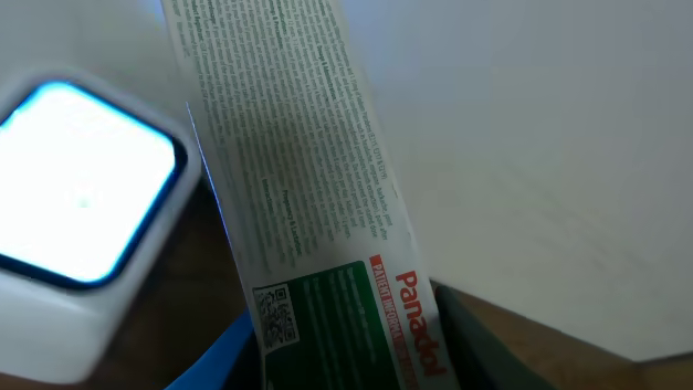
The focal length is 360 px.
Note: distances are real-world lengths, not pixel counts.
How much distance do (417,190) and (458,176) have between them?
3.3cm

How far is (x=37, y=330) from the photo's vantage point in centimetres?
14.2

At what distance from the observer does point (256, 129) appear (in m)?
0.084

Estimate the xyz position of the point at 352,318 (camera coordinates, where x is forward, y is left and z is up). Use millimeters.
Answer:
(77, -1, -27)

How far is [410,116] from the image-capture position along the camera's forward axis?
0.230 m

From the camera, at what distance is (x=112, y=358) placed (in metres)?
0.191

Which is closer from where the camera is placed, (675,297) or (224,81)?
(224,81)

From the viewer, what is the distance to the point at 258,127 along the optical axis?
8.4 centimetres

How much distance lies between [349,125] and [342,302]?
4.1 cm

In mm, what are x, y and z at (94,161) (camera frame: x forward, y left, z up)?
(158, 112, 15)

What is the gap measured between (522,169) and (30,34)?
11.84 inches

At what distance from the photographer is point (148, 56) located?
0.189 m

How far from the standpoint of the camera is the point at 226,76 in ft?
0.284

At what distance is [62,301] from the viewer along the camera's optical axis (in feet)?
0.451

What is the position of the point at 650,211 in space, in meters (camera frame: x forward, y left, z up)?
(0.293, -0.250, -0.014)

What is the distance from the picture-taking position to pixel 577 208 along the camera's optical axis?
0.292 m

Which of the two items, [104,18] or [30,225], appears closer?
[30,225]

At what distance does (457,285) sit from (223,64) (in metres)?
0.370

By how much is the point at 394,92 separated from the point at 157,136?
13.4 centimetres

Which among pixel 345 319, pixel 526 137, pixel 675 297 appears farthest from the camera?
pixel 675 297

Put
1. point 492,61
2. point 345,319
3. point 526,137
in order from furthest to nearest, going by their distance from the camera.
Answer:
point 526,137
point 492,61
point 345,319

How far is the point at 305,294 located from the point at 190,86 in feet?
0.184

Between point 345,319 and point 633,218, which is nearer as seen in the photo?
point 345,319
